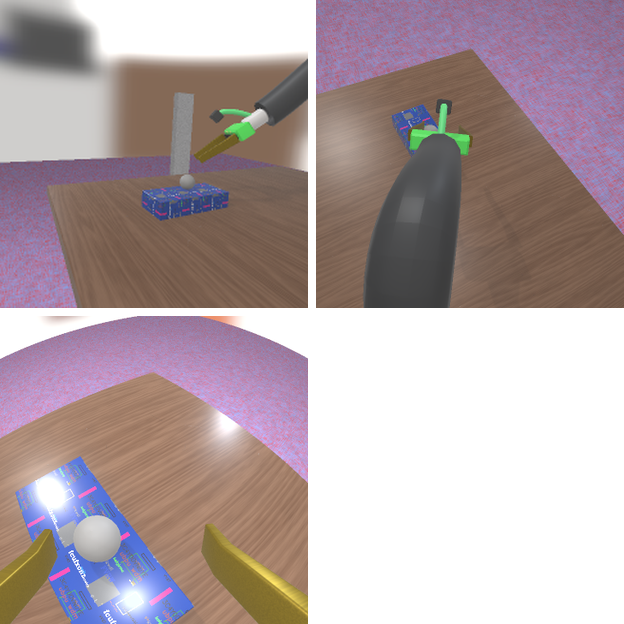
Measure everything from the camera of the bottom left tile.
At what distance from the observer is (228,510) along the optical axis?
252 millimetres

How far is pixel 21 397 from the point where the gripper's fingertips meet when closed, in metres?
2.25

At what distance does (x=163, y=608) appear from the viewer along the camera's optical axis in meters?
0.15

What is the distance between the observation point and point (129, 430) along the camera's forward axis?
0.34 metres

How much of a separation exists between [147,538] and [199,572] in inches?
2.78

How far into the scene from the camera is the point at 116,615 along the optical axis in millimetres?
140

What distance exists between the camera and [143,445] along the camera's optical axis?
0.32 meters

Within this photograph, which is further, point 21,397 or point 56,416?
point 21,397

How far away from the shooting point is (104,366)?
207.7 centimetres

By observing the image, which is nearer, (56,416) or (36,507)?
(36,507)

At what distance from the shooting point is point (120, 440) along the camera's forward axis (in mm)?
327

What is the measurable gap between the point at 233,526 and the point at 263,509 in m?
0.05

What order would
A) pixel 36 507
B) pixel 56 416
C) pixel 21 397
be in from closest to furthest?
pixel 36 507 < pixel 56 416 < pixel 21 397

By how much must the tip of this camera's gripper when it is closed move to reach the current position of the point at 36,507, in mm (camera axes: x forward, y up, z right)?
(96, -2, -114)

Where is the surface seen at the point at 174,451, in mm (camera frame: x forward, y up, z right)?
(313, 27, 32)

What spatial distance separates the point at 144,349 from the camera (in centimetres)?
243.5

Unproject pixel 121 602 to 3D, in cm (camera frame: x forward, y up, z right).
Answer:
(14.7, -11.0, -2.3)

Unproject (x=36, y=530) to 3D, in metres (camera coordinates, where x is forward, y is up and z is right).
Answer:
(0.183, -0.062, -0.118)

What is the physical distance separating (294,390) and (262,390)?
534 millimetres

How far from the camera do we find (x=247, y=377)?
78.08 inches

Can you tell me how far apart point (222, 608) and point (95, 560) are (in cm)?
14.3

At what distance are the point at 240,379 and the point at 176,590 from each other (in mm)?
2235

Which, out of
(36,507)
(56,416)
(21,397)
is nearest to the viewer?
(36,507)

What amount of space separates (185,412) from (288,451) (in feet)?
4.26
